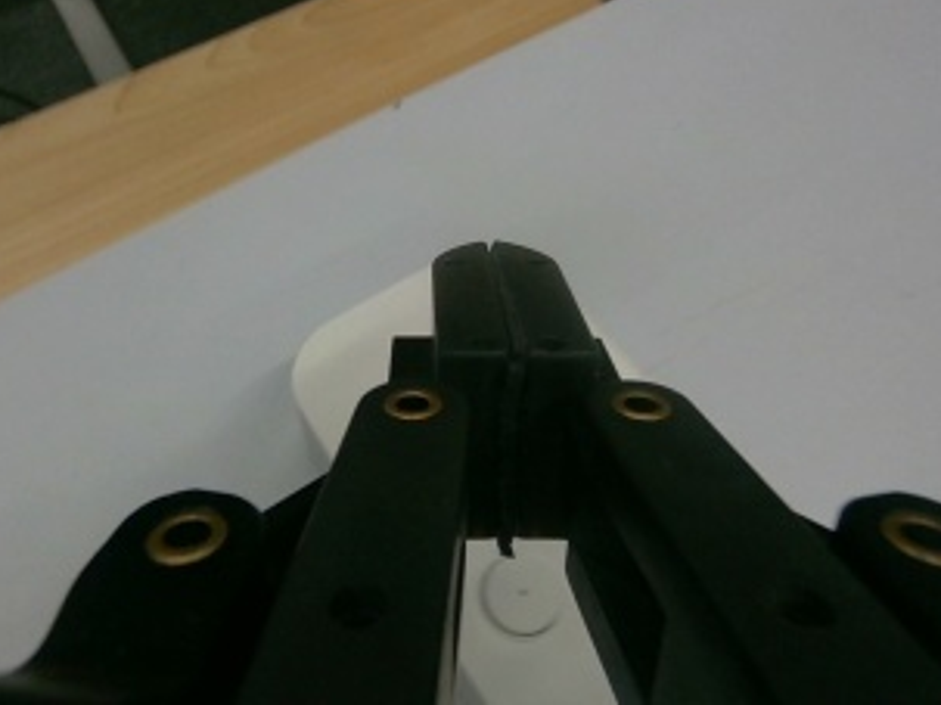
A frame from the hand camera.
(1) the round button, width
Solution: 1.5 centimeters
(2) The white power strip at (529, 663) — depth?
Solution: 12.1 centimeters
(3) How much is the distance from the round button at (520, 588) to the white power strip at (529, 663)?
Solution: 1.3 centimeters
